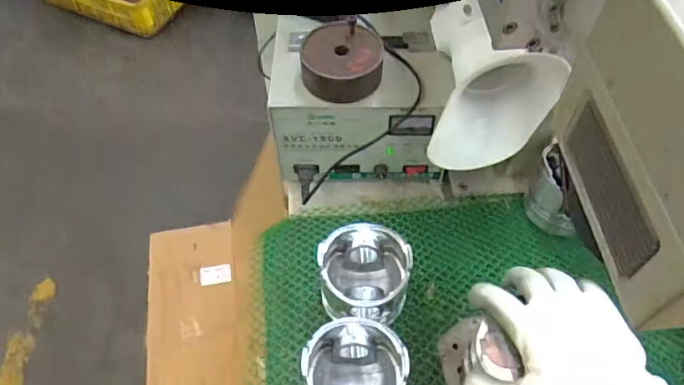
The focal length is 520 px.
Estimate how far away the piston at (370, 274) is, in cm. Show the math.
Opposite edges: (365, 222), (365, 318)
Physical size ≈ 9.9 cm
Size in the image = 318 − 222 = 96 px
Distance = focal length × physical size ÷ size in the image = 520 × 9.9 ÷ 96 = 53.6 cm
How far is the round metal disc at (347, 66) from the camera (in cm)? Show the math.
Opposite edges: (300, 61), (383, 61)
Physical size ≈ 9.0 cm
Size in the image = 383 − 300 = 83 px
Distance = focal length × physical size ÷ size in the image = 520 × 9.0 ÷ 83 = 56.4 cm
